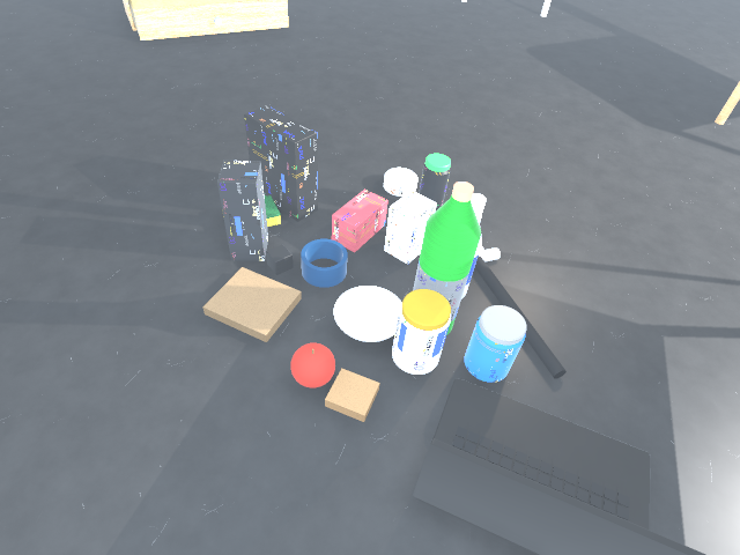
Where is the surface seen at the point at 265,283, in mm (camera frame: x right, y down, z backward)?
(-203, 12, -948)

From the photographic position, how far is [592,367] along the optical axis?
0.894 meters

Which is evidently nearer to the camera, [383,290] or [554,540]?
[554,540]

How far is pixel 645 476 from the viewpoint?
0.742 m

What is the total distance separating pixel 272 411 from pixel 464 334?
37.8 centimetres

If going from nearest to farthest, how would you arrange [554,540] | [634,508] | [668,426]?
[554,540] < [634,508] < [668,426]

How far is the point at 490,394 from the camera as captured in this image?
82.3cm

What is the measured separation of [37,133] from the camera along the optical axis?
1.296m

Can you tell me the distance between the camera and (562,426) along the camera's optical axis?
2.599 feet

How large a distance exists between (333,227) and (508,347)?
0.461 m

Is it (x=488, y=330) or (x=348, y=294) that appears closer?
(x=488, y=330)

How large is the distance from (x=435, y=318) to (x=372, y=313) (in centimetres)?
19.8

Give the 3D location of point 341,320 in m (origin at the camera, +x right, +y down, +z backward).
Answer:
(-0.053, 0.080, -0.906)

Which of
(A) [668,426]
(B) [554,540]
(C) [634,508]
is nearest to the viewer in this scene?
(B) [554,540]

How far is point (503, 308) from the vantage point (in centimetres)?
81.3

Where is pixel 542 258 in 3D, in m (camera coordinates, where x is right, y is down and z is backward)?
(0.386, -0.043, -1.093)

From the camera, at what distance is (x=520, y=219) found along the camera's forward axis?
1187 millimetres

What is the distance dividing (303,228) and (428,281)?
39.9cm

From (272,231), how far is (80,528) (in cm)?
64.2

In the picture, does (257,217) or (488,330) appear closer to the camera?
(488,330)

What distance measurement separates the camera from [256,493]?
697 mm

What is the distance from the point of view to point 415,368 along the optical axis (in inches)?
32.84

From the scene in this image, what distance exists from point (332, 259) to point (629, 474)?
654 mm
